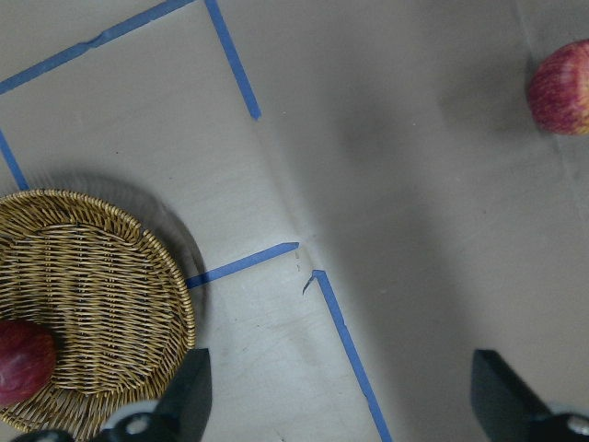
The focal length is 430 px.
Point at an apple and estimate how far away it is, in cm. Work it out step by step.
Position in the image: (559, 85)
Endpoints: (558, 49), (558, 133)
Apparent size = 133 - 49 = 84 px
True size ~ 6.4 cm
Distance = focal length * true size / apparent size = 430 * 6.4 / 84 = 32.8 cm
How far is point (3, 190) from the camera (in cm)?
41.4
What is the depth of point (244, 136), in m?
0.389
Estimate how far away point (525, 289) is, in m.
0.396
